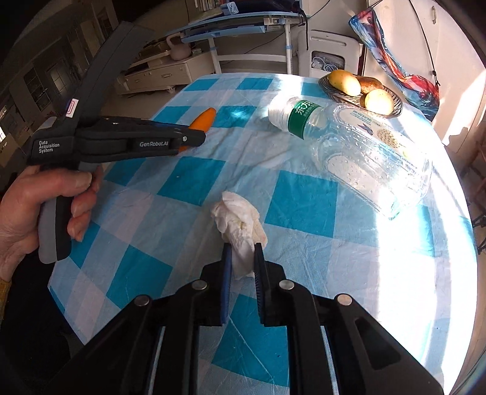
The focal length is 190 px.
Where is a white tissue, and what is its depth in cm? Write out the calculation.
Pixel: (235, 215)
Endpoints: (223, 239), (261, 224)
Apparent span = sqrt((261 - 223)^2 + (239 - 224)^2) = 41 px
True span ≈ 2.9 cm
Distance from the camera = focal length * true span / apparent span = 190 * 2.9 / 41 = 13.4 cm
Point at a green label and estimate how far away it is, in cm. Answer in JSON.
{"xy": [299, 115], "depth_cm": 14.6}
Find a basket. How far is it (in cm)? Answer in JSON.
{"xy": [334, 94], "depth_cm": 22.4}
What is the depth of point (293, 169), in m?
0.166
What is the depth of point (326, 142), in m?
0.123
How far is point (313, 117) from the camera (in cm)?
13.6
